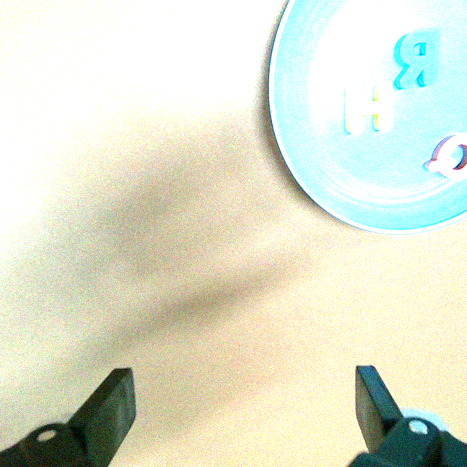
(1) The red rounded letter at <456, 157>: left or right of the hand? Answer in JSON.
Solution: {"value": "right"}
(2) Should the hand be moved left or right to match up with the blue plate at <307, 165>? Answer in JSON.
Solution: {"value": "right"}
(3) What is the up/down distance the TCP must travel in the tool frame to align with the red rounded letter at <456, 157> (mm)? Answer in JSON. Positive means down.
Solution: {"down_mm": -104}
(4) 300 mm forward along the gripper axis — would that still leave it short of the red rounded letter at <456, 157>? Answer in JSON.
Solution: {"value": false}
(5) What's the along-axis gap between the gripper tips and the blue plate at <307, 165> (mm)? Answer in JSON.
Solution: {"value_mm": 104}
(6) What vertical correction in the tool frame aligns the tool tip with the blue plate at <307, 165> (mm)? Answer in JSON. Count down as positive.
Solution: {"down_mm": -95}
